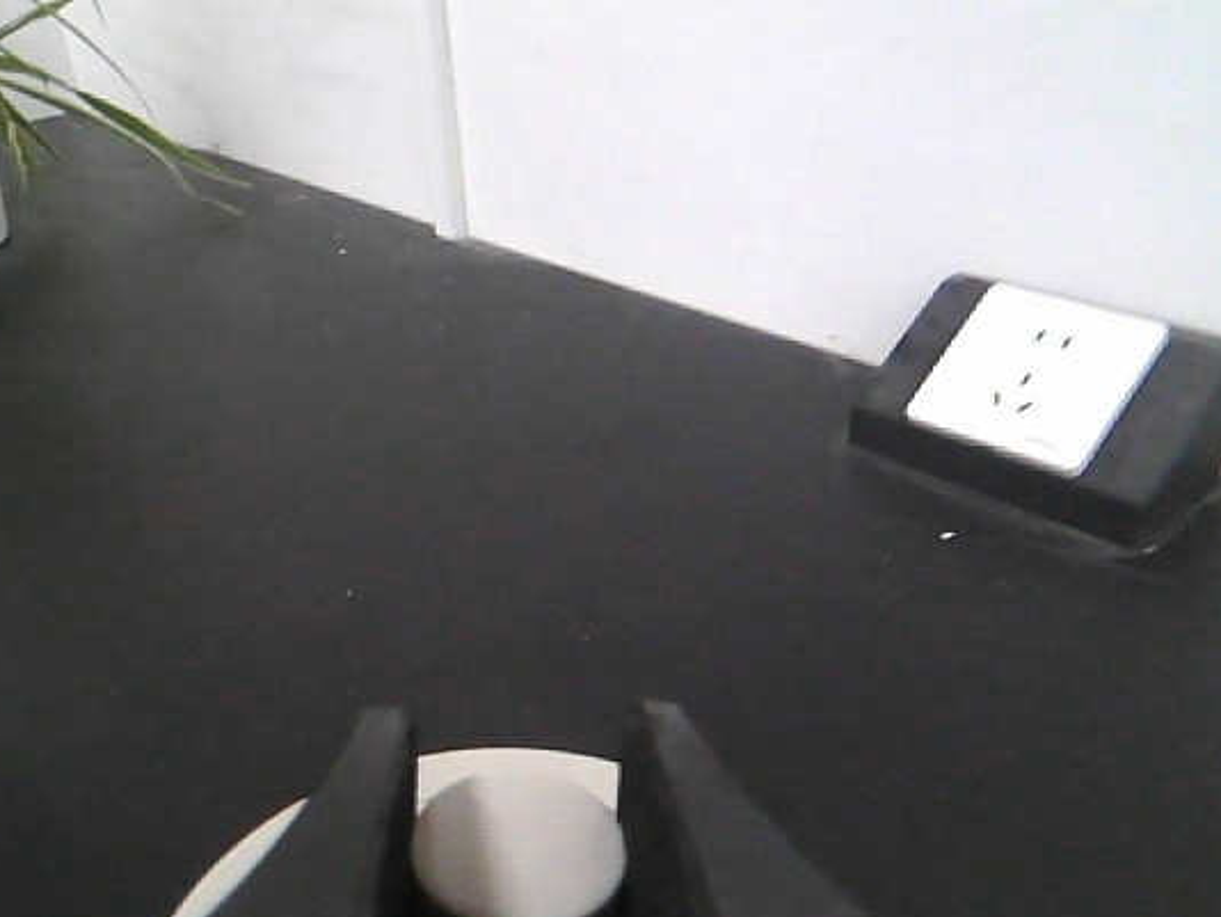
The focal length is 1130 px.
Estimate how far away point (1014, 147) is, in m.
0.559
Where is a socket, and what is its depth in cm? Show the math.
Position in the image: (1039, 376)
Edges: (953, 341), (1125, 403)
Size in the image = √((1125 - 953)² + (403 - 341)²) = 183 px
Actual size ≈ 8.4 cm
Depth = focal length · actual size / size in the image = 1130 · 8.4 / 183 = 51.9 cm
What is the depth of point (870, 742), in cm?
41.7
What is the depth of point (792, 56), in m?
0.632
